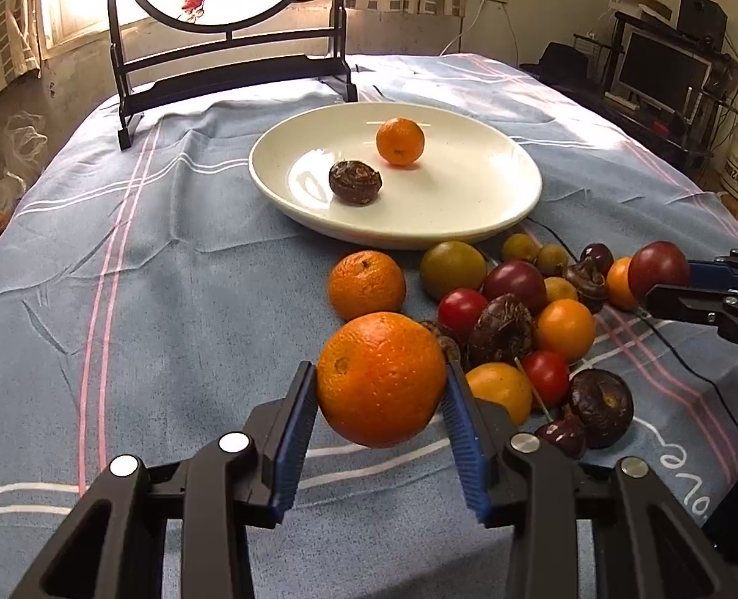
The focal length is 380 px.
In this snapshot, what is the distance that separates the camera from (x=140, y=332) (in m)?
0.203

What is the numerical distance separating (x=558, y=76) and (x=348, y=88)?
1099mm

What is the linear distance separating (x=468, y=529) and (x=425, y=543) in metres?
0.019

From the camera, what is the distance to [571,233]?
29.0 cm

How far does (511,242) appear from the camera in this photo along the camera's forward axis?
250mm

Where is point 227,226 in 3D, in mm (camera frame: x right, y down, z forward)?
(-111, -56, 277)

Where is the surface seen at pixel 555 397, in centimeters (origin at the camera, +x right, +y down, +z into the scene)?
(9.1, 4.9, 16.5)

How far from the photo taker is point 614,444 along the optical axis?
154mm

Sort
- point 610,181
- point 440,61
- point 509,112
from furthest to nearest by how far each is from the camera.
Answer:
1. point 440,61
2. point 509,112
3. point 610,181

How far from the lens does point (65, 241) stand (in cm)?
25.4

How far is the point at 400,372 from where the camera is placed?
103 millimetres

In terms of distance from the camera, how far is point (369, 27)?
3.402ft

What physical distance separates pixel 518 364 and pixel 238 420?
13.8 centimetres

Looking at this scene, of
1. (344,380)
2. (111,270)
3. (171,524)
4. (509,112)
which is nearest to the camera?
(344,380)

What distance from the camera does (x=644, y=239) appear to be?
0.291m

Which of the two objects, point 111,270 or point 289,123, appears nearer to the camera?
point 111,270

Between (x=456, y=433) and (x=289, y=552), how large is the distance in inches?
3.65

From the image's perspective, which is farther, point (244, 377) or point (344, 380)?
point (244, 377)

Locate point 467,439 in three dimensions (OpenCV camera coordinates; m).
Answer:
(0.024, 0.034, 0.085)

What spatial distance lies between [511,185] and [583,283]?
128 millimetres

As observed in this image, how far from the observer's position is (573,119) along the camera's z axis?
19.72 inches

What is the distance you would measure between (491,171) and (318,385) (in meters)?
0.304

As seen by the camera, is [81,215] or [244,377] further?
[81,215]
